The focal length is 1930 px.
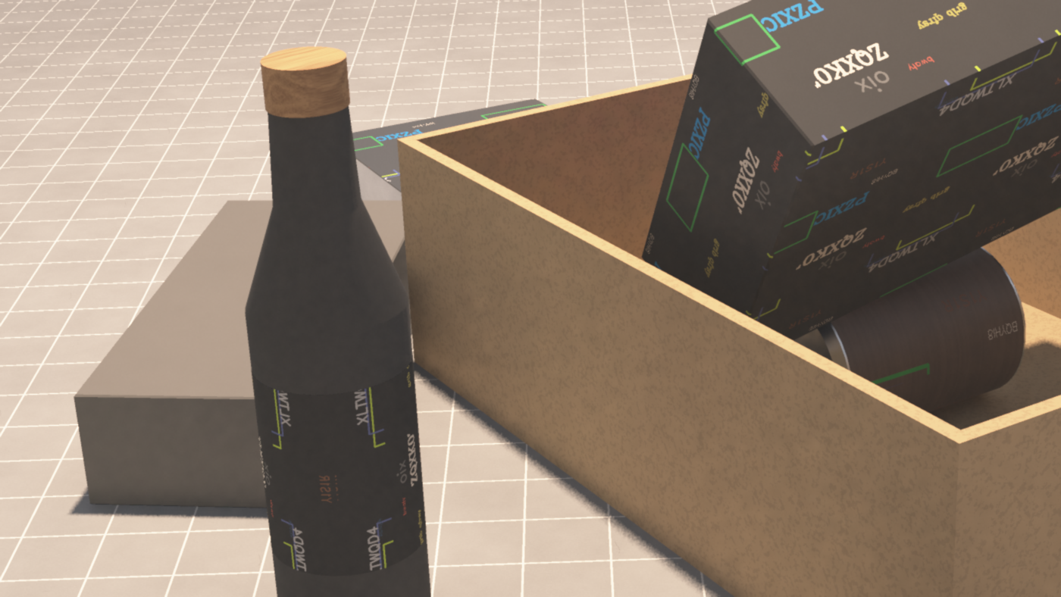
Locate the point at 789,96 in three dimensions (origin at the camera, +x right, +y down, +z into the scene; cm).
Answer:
(9.4, -7.4, 70.2)

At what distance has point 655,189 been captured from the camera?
1.03m

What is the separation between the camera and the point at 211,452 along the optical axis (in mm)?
846

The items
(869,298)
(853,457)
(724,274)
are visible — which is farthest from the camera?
(869,298)

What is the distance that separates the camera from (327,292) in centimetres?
68.1

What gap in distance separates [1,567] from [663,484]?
0.28 m

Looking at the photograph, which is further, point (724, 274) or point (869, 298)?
point (869, 298)

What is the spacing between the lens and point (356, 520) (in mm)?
712

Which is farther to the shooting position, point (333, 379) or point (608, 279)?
point (608, 279)

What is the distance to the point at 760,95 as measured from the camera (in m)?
0.71

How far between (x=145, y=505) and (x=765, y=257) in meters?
0.31

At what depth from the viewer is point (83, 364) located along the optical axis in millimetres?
1006

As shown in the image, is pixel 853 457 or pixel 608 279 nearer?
pixel 853 457

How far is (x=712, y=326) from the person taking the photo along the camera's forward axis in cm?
73.6

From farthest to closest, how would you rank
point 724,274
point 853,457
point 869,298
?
point 869,298
point 724,274
point 853,457

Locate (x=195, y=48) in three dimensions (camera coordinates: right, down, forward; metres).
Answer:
(-0.274, -0.205, 1.580)

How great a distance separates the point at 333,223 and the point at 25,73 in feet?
3.04

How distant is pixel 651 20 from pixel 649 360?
2.791 feet

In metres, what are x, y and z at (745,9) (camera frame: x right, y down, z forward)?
(0.081, -0.109, 0.724)

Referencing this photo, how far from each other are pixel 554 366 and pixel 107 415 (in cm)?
19.7

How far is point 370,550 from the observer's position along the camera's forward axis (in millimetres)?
718

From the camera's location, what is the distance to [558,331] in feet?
2.77

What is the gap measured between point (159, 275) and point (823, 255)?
478 mm
